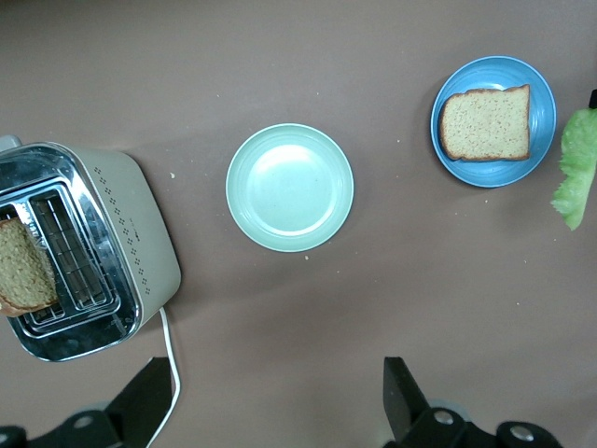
From this photo, how wide is the blue plate at pixel <492, 72>? A rough figure will do. -> 8 inches
Could a parallel gripper set to 10 inches close around the bread slice at pixel <483, 121>? (Y/N) -> Y
What's the actual width across the mint-green plate at pixel <289, 181>? A rough figure will do. -> 8 inches
Need the closer of the mint-green plate at pixel <289, 181> and the toaster at pixel <86, 204> to the camera. -> the toaster
Find the distance between the toaster at pixel <86, 204> and the blue plate at pixel <492, 72>. A rough figure will do. -> 24 inches
